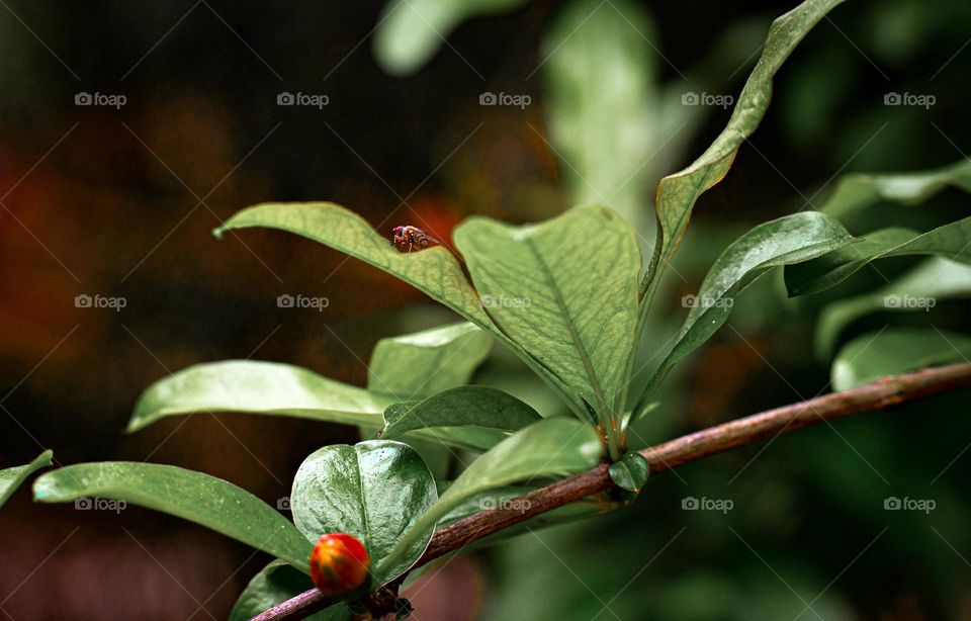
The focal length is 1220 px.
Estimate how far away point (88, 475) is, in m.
0.16
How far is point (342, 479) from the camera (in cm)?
17.9
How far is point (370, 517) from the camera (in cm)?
17.7
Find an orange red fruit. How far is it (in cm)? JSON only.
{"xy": [339, 564], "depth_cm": 16.3}
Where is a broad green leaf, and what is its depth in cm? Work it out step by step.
Pixel: (389, 260)
Opposite edges: (256, 205), (578, 406)
Apparent size = √((578 − 256)² + (406 − 205)²) = 380 px
Real size ≈ 5.3 cm
Depth = focal length × real size / apparent size = 1220 × 5.3 / 380 = 17.0 cm
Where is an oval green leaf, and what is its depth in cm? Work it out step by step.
Pixel: (181, 502)
Opposite edges: (37, 477), (313, 544)
Apparent size = √((313 − 37)² + (544 − 477)²) = 284 px
Real size ≈ 3.8 cm
Depth = focal length × real size / apparent size = 1220 × 3.8 / 284 = 16.3 cm
